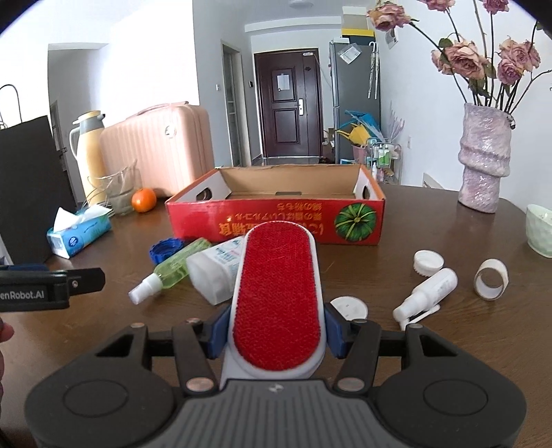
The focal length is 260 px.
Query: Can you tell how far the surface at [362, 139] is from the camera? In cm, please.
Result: 231.7
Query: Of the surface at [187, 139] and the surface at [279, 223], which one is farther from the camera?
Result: surface at [187, 139]
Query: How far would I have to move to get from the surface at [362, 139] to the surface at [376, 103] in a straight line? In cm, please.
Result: 63.2
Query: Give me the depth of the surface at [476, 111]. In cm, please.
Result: 35.3
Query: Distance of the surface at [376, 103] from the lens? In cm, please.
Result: 243.6
